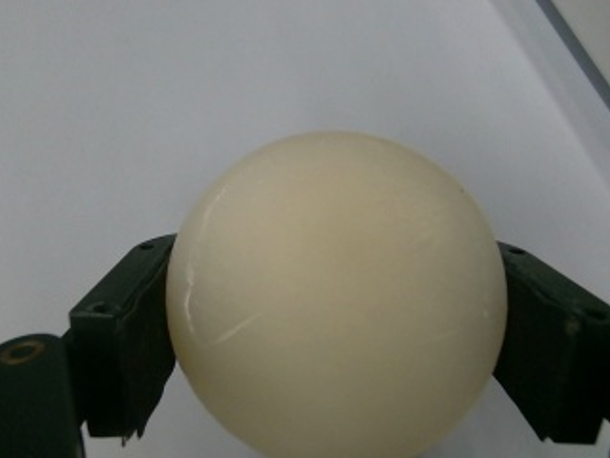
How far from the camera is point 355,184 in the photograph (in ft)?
0.241

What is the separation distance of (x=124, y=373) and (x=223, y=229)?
0.093ft

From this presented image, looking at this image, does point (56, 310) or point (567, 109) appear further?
point (567, 109)

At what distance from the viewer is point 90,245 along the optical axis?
0.457 ft

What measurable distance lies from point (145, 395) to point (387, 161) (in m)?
0.059

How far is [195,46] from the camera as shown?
0.160 metres

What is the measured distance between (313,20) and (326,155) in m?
0.112

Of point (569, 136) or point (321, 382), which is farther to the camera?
point (569, 136)

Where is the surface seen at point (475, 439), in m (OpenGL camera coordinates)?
(0.051, -0.063, -0.125)

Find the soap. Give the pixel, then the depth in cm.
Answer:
(338, 294), 7.0 cm

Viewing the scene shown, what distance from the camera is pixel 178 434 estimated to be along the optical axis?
124mm

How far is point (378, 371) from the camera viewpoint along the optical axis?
0.229ft

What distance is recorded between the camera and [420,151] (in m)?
0.149

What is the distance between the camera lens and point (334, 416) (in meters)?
0.069

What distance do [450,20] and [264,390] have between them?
15.8 centimetres

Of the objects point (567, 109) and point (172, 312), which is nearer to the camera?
point (172, 312)

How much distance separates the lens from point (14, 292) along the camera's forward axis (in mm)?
134

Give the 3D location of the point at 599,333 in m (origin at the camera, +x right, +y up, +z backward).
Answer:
(0.045, -0.016, -0.066)
